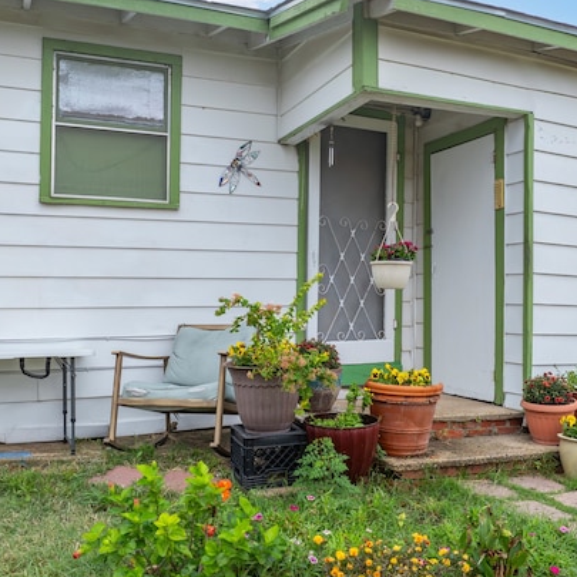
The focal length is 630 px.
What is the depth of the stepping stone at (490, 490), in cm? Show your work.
Edges: (463, 483), (516, 494)
True span ≈ 28.2 cm
Apparent span = √((516 - 463)² + (494 - 483)²) = 54 px
Distance from the camera = focal length · true span / apparent span = 630 · 28.2 / 54 = 329.0 cm
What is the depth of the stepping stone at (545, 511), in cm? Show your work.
Edges: (511, 503), (571, 517)
True span ≈ 29.0 cm
Apparent span = √((571 - 511)² + (517 - 503)²) = 62 px
Distance from the camera = focal length · true span / apparent span = 630 · 29.0 / 62 = 294.7 cm
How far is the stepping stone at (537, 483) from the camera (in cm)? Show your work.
Edges: (510, 477), (564, 490)
True span ≈ 30.7 cm
Apparent span = √((564 - 510)² + (490 - 477)²) = 56 px
Distance from the camera = focal length · true span / apparent span = 630 · 30.7 / 56 = 345.4 cm
